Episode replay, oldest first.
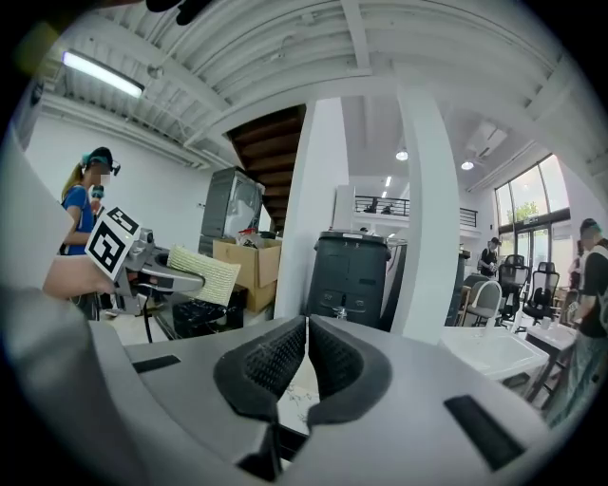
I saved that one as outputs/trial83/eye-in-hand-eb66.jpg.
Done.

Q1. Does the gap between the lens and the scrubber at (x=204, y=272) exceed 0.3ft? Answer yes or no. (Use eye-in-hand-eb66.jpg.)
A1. yes

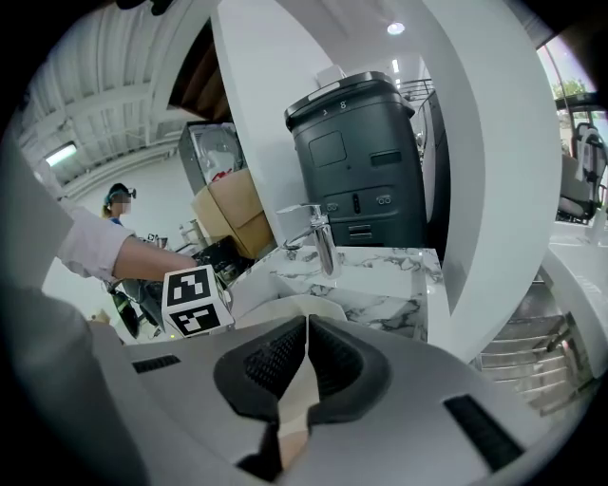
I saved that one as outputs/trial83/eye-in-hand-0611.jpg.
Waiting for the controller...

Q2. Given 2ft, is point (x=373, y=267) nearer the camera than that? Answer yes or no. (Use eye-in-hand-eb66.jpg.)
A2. no

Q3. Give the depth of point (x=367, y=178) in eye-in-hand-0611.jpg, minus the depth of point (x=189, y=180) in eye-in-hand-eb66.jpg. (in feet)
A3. -7ft

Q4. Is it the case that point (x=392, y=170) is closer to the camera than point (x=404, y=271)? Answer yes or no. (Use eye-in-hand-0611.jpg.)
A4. no

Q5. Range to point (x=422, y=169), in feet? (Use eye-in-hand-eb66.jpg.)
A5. 2ft

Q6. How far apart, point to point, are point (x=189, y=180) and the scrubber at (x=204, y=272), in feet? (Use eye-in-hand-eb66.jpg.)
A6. 13ft

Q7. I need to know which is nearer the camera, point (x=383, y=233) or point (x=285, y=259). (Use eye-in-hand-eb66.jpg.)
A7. point (x=285, y=259)

